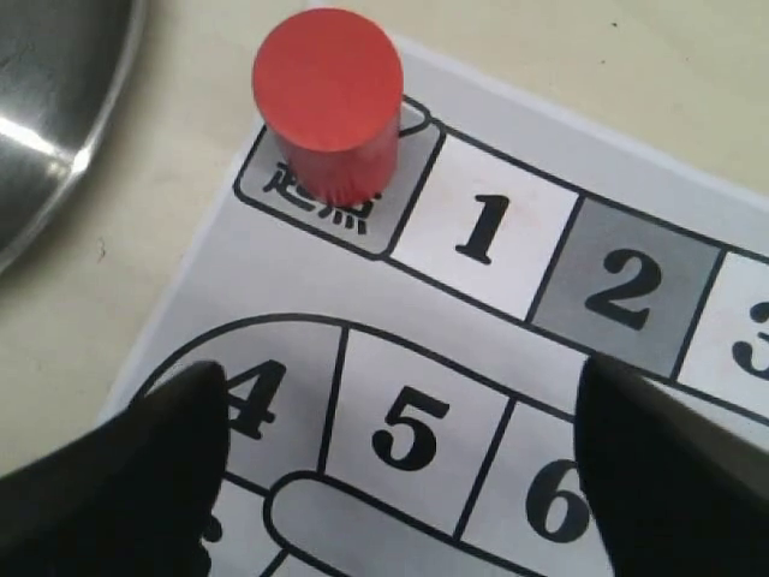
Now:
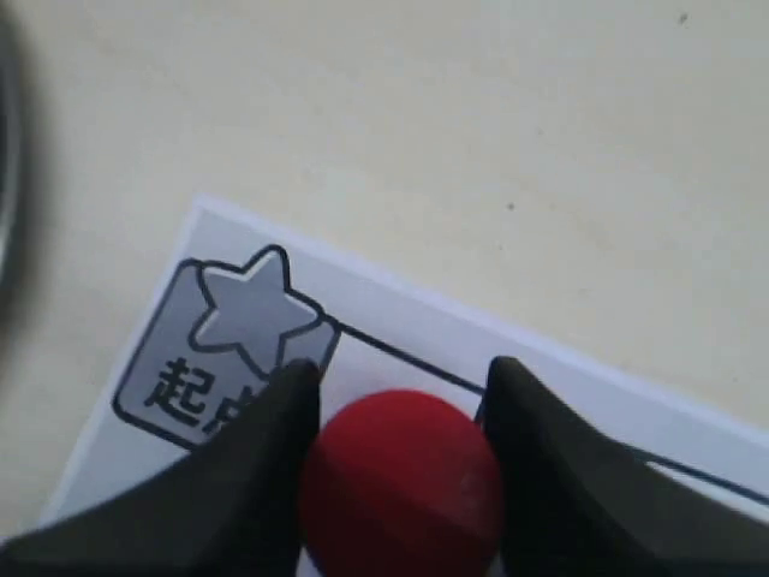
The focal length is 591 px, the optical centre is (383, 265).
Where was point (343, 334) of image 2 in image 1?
[448, 136]
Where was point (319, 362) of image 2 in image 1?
[426, 160]
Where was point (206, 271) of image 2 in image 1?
hidden
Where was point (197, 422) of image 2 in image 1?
[313, 207]
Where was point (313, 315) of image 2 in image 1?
[421, 118]
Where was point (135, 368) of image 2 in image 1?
[254, 156]
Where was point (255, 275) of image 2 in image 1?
hidden
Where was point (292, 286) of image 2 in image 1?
[404, 92]
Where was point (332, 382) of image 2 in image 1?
[437, 180]
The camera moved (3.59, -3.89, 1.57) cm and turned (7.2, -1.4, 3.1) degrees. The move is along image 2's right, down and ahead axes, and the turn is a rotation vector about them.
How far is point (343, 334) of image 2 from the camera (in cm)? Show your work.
In image 1: (448, 136)
Lens distortion: small
With the camera's turn undone = (448, 136) rotated by (-7.2, 1.4, -3.1) degrees = (456, 208)
Shift in y = 208 − 334 = -126 px
Pixels from centre = 208 − 265 = -57 px
Depth = (focal length × move down − pixels from centre × move ahead) ÷ shift = (591 × (-3.89) − (-57) × 1.57) ÷ (-126) = (-2298.99 − (-89.49)) ÷ (-126) = -2209.5 ÷ (-126) = 17.5 cm
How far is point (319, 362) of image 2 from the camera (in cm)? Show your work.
In image 1: (426, 160)
Lens distortion: small
With the camera's turn undone = (426, 160) rotated by (-7.2, 1.4, -3.1) degrees = (436, 233)
Shift in y = 233 − 362 = -129 px
Pixels from centre = 233 − 265 = -32 px
Depth = (focal length × move down − pixels from centre × move ahead) ÷ shift = (591 × (-3.89) − (-32) × 1.57) ÷ (-129) = (-2298.99 − (-50.24)) ÷ (-129) = -2248.75 ÷ (-129) = 17.4 cm
